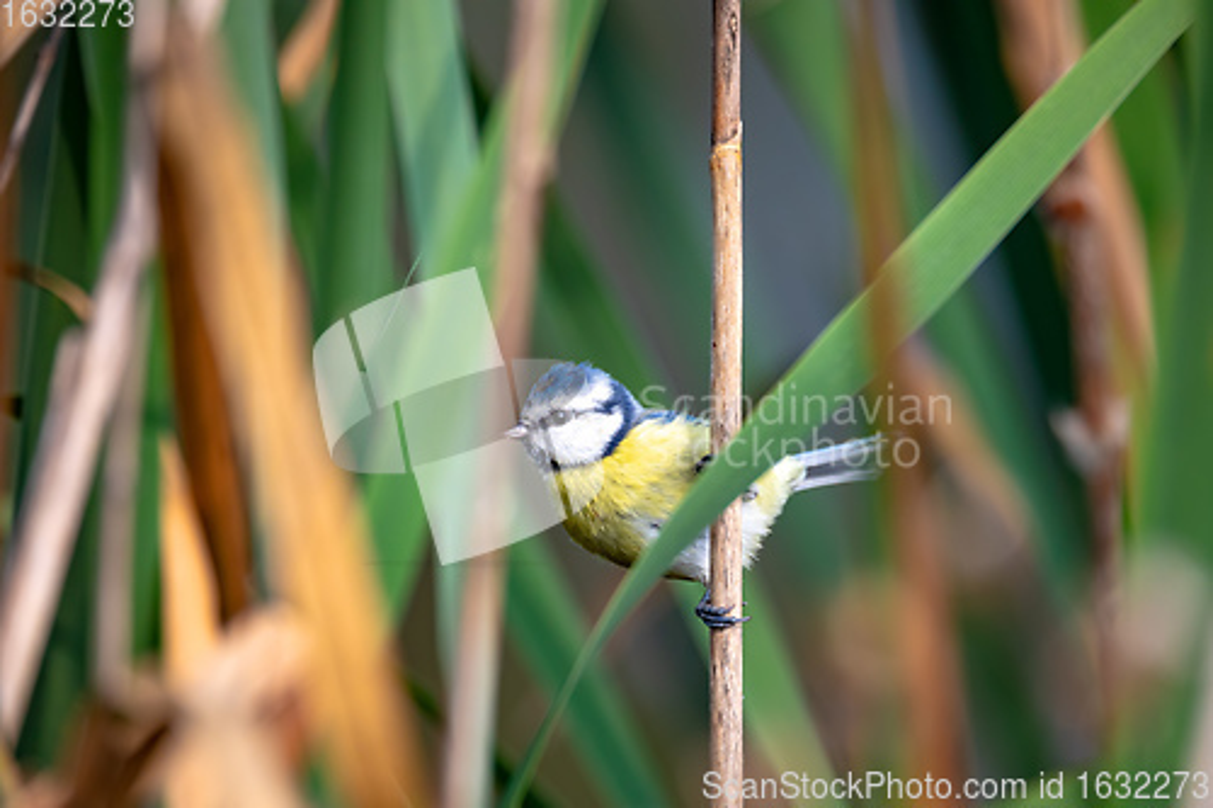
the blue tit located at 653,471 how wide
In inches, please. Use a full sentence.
A gripper closing on the blue tit located at 653,471 needs an opening of about 1.8 in.

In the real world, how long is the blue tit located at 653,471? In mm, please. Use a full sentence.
Physically, the blue tit located at 653,471 is about 110 mm in length.

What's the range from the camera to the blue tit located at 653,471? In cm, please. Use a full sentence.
Looking through the camera, the blue tit located at 653,471 is about 49.8 cm away.

